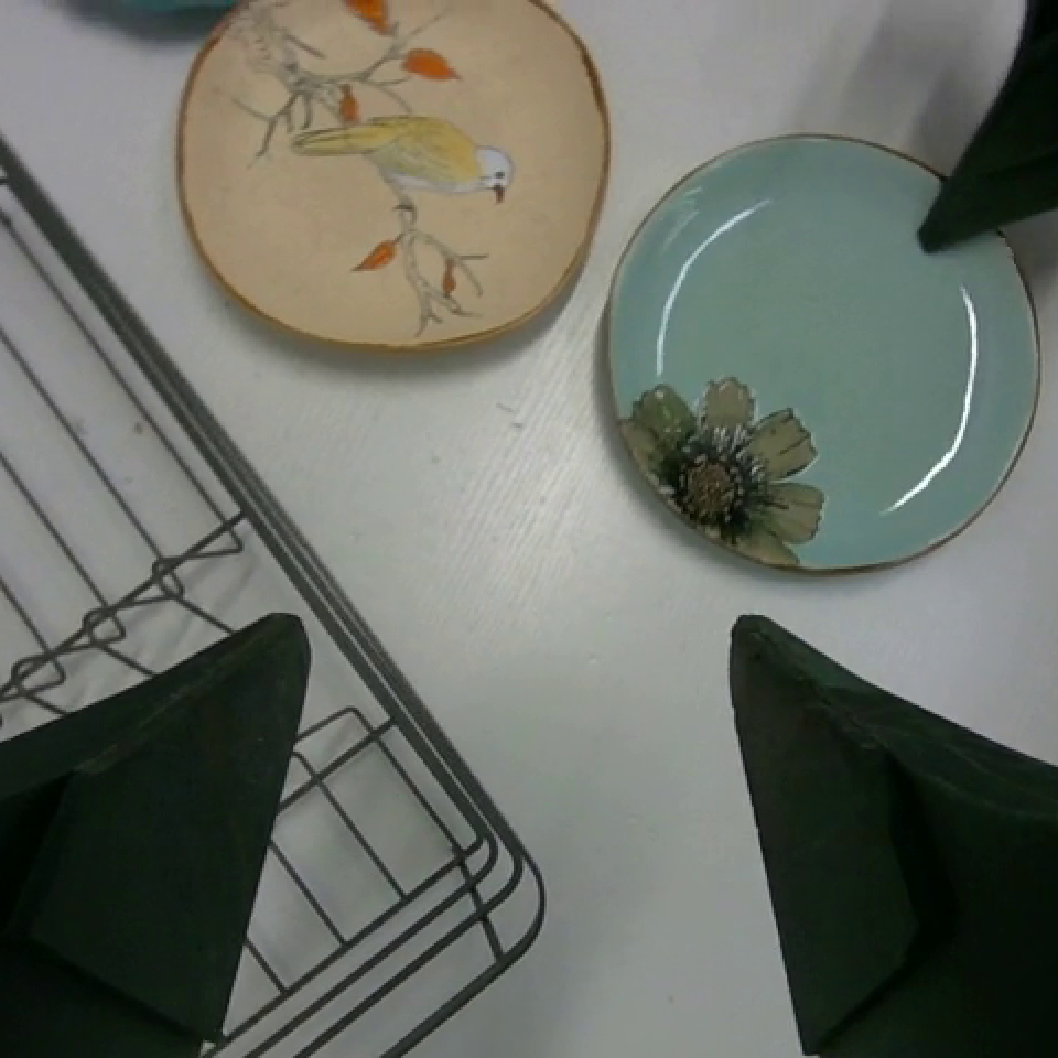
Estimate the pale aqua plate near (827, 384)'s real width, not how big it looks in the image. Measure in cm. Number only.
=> 20.4
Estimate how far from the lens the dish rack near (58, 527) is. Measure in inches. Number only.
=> 15.0
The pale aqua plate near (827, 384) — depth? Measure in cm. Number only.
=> 40.7
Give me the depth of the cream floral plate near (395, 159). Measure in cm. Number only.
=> 40.2
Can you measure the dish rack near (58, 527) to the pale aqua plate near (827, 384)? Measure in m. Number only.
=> 0.358
